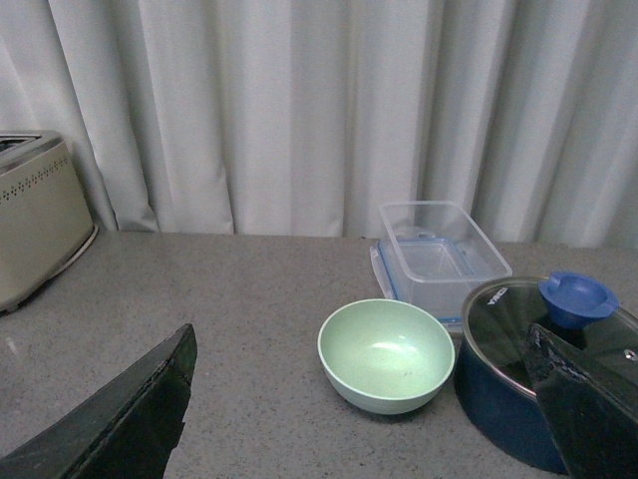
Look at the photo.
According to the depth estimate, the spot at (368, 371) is 423 mm from the camera.
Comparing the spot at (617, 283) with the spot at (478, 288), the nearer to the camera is the spot at (478, 288).
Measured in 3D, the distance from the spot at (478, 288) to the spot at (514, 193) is 311 mm.
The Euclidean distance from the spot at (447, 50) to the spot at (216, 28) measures 326 mm.
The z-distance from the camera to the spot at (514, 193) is 649 mm.
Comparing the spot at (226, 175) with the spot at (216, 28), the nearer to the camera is the spot at (216, 28).
